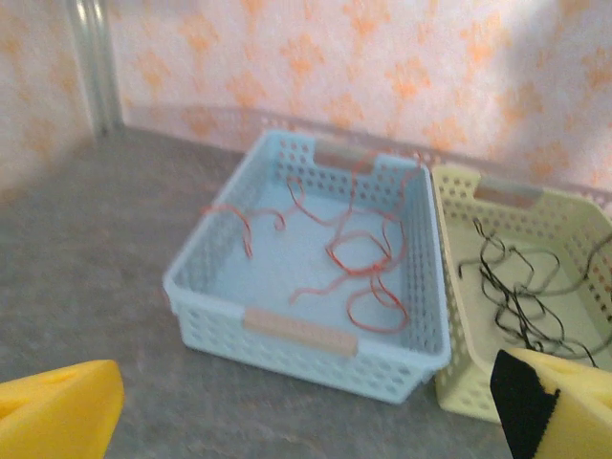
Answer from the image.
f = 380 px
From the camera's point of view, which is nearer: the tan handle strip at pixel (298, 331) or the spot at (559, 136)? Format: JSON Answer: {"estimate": "tan handle strip at pixel (298, 331)"}
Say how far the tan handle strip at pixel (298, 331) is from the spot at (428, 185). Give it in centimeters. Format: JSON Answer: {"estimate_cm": 26.2}
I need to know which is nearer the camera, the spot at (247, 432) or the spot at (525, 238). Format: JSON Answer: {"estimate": "spot at (247, 432)"}
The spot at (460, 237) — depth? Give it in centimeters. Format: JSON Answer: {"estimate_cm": 49.5}
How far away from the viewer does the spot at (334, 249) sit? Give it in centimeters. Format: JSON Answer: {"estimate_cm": 44.4}
